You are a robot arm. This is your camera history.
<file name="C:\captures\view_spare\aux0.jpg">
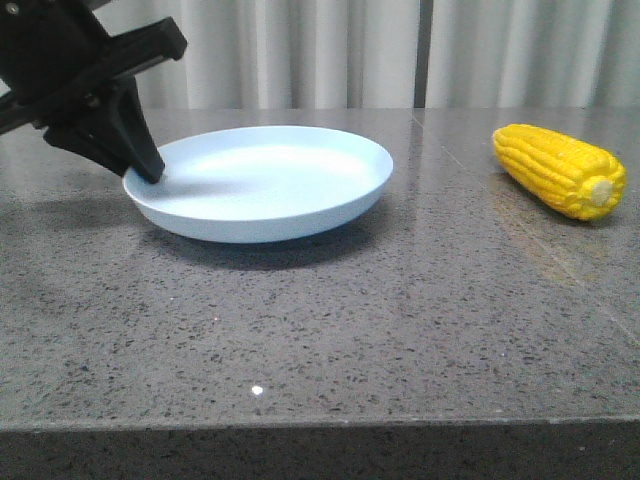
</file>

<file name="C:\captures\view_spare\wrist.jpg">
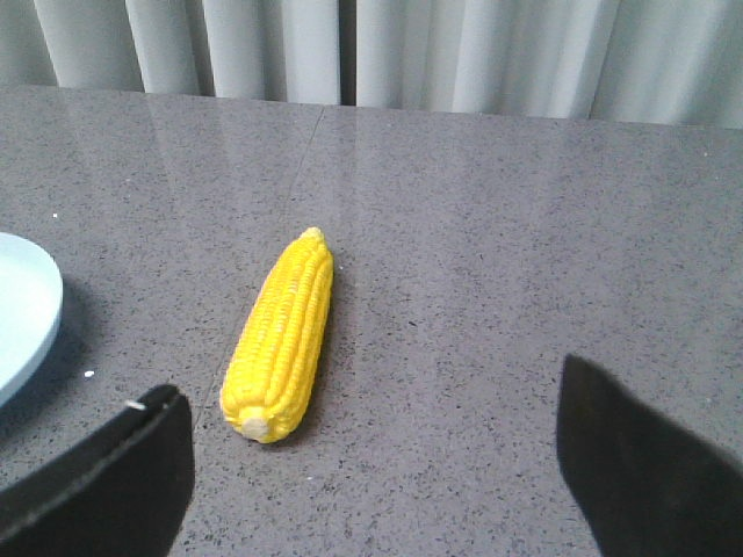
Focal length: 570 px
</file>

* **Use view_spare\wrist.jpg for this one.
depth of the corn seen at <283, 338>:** 33 cm
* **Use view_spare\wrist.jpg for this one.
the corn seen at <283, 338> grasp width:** 5 cm
